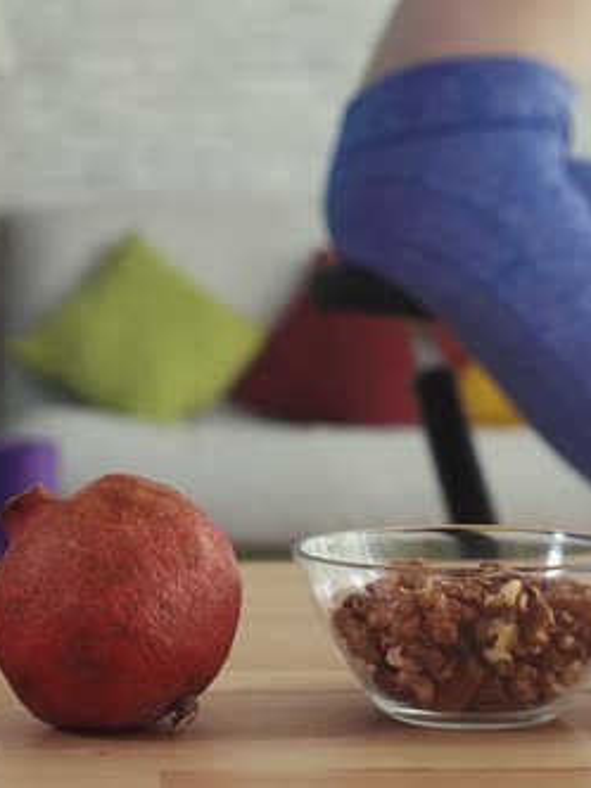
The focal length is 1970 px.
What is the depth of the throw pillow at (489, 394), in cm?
422.7
